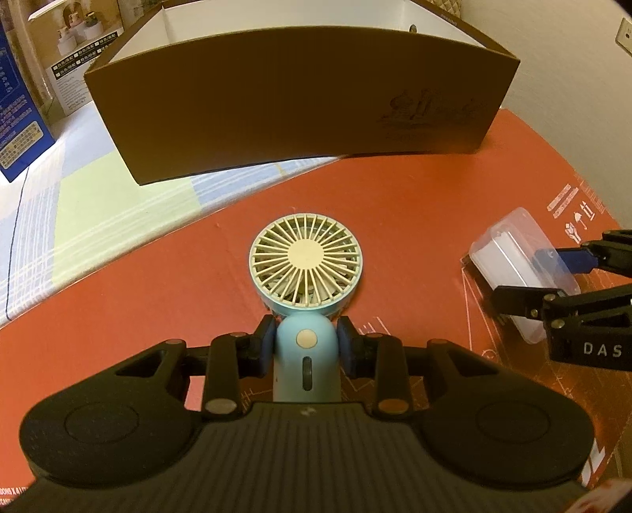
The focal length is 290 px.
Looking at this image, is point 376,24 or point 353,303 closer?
point 353,303

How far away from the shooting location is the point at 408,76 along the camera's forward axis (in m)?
0.180

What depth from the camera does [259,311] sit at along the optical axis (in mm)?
179

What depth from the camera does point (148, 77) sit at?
14.5cm

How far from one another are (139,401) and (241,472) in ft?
0.106

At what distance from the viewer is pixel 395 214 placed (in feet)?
0.724

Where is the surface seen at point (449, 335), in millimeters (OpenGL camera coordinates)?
(92, -55, -172)

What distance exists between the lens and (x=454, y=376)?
6.9 cm

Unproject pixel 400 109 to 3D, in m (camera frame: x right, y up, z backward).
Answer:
(0.074, 0.113, -0.208)

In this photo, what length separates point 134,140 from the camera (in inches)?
7.24

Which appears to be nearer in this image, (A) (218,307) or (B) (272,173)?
(A) (218,307)

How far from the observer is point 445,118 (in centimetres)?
22.1

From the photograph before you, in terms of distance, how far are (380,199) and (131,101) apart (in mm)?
201

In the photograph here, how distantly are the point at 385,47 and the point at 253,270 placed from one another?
6.53 inches

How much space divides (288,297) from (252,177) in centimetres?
12.3

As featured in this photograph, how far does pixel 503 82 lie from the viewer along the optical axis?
0.602 feet

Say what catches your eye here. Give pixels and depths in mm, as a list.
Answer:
- red cardboard sheet (415,197): 230 mm
- small handheld fan (306,264): 153 mm
- box (510,245): 160 mm
- checked tablecloth (99,197): 220 mm

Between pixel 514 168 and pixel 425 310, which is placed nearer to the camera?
pixel 425 310
